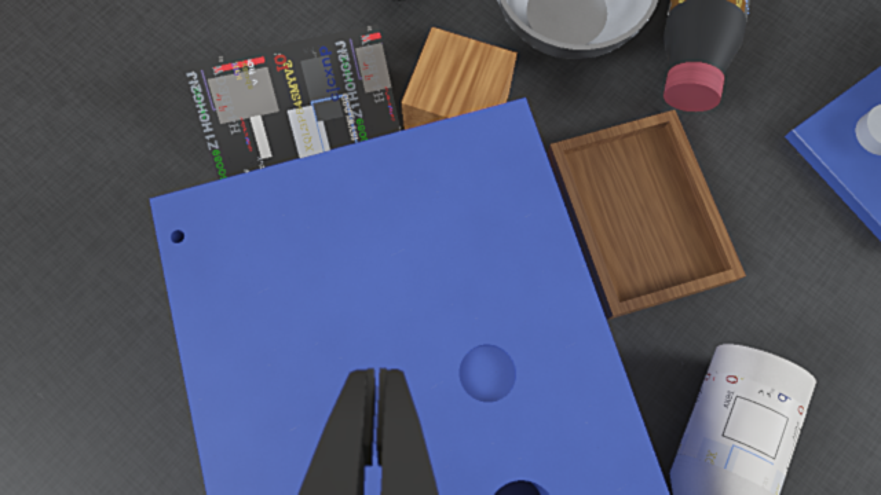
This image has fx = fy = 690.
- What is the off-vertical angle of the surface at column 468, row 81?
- 90°
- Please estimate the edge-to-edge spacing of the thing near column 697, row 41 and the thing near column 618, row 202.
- 0.2 inches
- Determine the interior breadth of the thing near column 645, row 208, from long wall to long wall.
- 2.5 inches
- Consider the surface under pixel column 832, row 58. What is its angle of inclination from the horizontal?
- 0°
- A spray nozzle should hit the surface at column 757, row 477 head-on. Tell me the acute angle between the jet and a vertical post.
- 12°
